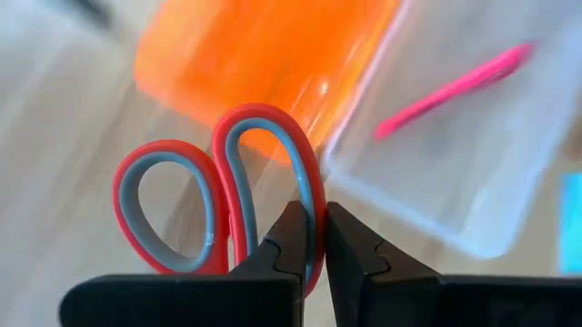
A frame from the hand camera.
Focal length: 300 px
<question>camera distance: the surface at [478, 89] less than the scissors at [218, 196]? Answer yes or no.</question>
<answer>No</answer>
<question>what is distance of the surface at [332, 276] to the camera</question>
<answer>8.2 cm</answer>
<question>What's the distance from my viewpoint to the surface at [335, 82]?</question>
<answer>23.7 cm</answer>
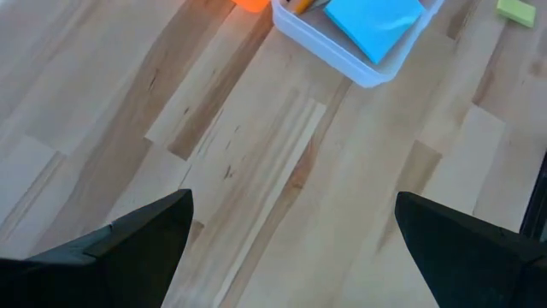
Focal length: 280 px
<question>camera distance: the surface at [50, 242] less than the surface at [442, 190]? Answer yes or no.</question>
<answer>Yes</answer>
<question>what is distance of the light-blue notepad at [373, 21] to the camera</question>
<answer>27.3 cm</answer>
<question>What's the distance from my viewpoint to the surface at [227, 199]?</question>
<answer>25.0 cm</answer>
